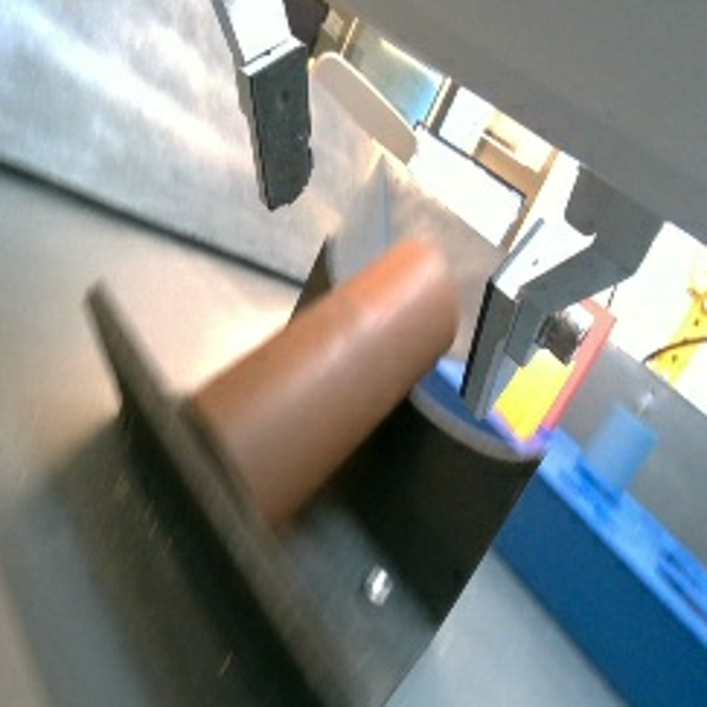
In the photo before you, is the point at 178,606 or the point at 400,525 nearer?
the point at 178,606

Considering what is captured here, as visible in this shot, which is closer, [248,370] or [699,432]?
[248,370]

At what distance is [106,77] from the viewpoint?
0.987ft

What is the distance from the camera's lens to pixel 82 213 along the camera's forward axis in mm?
272

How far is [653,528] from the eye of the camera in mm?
388

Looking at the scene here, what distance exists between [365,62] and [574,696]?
14.003 ft

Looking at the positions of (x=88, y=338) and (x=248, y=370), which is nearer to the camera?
(x=248, y=370)

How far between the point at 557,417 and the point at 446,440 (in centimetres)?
29.6

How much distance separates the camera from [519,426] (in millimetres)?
315

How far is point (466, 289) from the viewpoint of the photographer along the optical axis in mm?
627

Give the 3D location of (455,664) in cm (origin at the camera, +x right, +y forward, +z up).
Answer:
(4.1, 18.3, -9.5)

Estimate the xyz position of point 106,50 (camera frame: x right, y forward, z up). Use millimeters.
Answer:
(-166, 304, 153)

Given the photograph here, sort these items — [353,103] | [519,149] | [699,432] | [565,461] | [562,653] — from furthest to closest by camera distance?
[519,149] → [353,103] → [699,432] → [565,461] → [562,653]

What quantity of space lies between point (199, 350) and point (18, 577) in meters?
0.140

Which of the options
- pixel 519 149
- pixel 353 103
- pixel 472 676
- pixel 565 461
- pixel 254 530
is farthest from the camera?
pixel 519 149

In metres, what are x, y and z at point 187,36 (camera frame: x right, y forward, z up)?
(-0.136, 0.373, 0.196)

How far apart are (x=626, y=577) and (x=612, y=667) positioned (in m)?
0.039

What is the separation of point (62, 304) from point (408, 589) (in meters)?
0.174

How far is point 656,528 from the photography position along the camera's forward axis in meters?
0.401

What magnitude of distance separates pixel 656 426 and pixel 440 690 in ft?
1.538

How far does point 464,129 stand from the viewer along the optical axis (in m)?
3.754

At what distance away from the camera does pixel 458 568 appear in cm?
17.7

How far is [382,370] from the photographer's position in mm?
148
